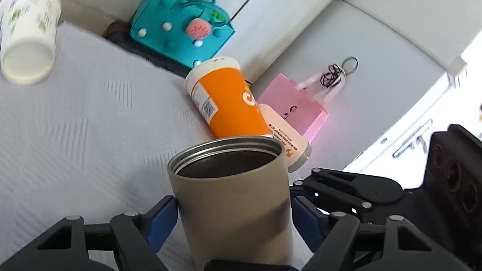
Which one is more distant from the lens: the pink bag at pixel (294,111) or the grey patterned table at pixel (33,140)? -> The pink bag
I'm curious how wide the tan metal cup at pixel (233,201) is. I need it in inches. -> 2.4 in
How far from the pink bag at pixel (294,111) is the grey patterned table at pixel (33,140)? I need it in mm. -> 965 mm
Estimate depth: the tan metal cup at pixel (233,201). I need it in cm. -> 12.9 cm
